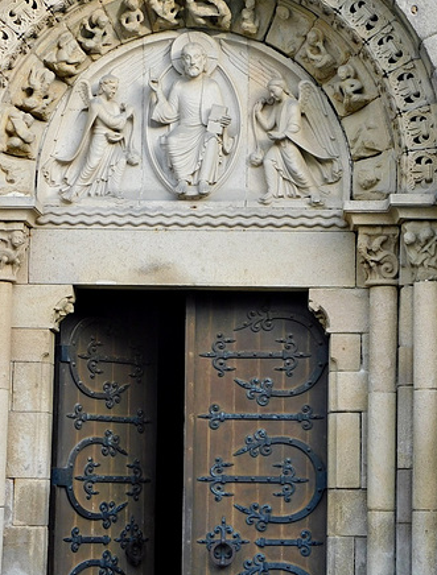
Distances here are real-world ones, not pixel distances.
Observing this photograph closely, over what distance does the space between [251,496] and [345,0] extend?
3.13 meters

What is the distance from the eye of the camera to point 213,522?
900 centimetres

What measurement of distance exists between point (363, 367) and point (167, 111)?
2067 millimetres

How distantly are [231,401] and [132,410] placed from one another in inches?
30.2

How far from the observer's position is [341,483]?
8.69 m

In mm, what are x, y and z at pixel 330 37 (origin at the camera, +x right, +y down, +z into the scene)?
(703, -1568, 8981)

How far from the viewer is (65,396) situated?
30.1ft

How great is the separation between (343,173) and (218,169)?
797 millimetres

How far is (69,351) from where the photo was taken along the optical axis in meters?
9.20

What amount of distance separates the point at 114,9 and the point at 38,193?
4.15 feet

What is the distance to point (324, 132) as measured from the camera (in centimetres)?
913

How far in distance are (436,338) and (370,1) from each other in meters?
2.08

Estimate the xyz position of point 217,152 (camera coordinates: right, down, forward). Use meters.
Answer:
(-0.01, -0.86, 9.10)

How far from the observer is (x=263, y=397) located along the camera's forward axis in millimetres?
9062

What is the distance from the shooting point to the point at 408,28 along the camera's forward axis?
8.52m

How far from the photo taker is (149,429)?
960 cm

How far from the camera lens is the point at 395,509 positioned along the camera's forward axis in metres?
8.51

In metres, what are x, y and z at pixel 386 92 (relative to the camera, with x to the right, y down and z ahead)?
(1.02, -1.18, 8.71)
